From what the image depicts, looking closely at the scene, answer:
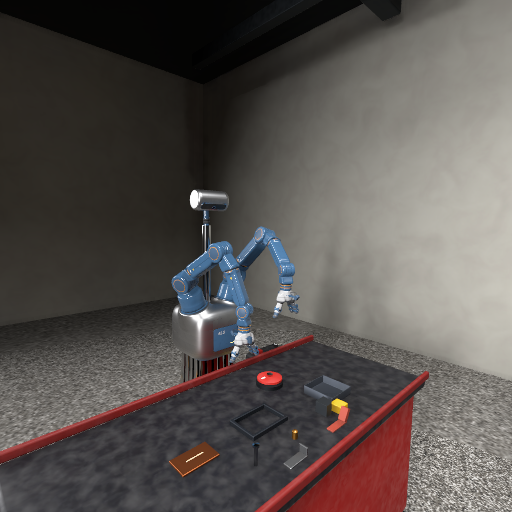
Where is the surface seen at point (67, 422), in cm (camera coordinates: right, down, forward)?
(-143.8, 127.0, 250.5)

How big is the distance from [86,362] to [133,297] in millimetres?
2553

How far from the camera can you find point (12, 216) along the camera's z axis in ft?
15.43

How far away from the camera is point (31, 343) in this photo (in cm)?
407.5

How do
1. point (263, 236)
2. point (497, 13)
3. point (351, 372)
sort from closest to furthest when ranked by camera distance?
point (351, 372) → point (263, 236) → point (497, 13)

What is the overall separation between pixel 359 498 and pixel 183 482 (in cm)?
72.4

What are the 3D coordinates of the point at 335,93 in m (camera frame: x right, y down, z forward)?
(1.092, -2.231, 4.508)

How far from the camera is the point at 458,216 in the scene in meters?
3.53

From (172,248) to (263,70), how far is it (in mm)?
3591

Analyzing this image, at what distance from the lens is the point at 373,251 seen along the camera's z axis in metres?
4.25

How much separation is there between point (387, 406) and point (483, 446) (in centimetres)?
171.0

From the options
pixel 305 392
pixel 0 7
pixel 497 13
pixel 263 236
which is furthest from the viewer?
pixel 0 7

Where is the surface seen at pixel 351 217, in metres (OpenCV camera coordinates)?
(1.294, -0.522, 4.449)

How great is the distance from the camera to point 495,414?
8.828 ft

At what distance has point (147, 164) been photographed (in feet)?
19.73

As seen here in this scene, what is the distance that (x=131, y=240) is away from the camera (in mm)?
5929

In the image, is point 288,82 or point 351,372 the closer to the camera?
point 351,372

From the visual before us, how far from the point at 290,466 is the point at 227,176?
5.78m

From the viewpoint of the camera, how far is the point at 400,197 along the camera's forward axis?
3.96m

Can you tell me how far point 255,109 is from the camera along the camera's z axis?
5638mm

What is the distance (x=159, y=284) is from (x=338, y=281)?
3.51 meters

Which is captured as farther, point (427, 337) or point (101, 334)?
point (101, 334)

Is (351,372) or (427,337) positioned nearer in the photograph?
(351,372)
